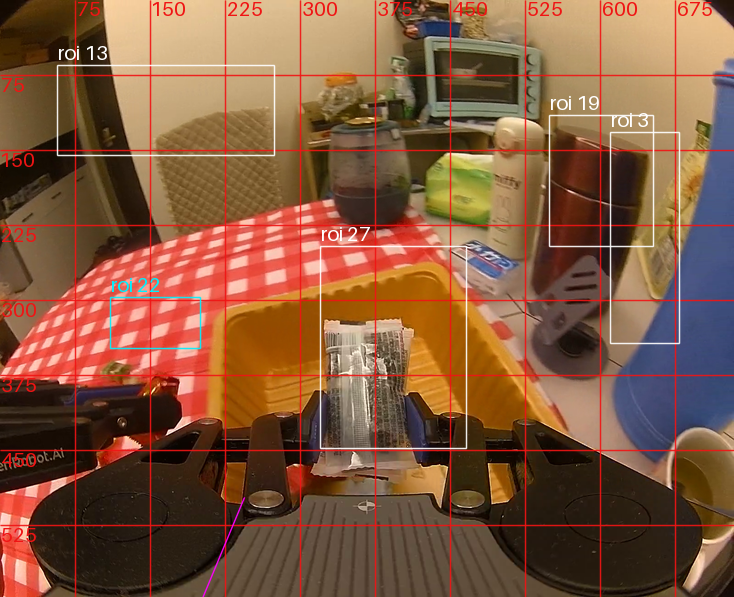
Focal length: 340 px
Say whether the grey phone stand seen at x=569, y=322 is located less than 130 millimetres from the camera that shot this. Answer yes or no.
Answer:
no
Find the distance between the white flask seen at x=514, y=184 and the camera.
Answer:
The camera is 365 millimetres from the white flask seen at x=514, y=184.
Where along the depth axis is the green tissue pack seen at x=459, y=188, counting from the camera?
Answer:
Estimated at 504 millimetres.
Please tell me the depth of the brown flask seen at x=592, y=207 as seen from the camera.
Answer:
About 268 millimetres from the camera.
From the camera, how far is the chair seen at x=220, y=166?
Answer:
Estimated at 1026 millimetres.
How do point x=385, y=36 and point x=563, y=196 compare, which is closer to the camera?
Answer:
Point x=563, y=196 is closer.
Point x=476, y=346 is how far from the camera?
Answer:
Roughly 249 millimetres.
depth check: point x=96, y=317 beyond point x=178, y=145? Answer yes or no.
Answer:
no
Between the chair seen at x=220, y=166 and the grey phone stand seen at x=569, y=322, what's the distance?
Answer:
Roughly 1145 millimetres in a straight line.
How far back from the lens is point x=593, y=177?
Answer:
Looks like 255 millimetres.
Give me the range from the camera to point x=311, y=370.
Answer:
Depth: 316 millimetres.
